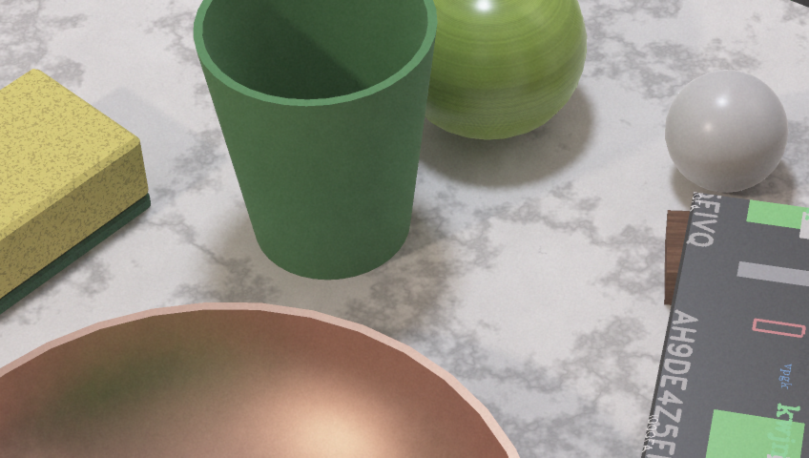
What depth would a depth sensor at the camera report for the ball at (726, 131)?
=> 72.8 centimetres
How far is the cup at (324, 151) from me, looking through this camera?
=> 67.9 centimetres
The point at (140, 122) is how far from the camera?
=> 79.4 centimetres
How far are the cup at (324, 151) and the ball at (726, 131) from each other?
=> 14.4 centimetres
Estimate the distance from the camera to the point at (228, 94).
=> 67.3 centimetres
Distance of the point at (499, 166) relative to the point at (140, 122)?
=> 13.5 centimetres
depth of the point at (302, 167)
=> 68.6 centimetres
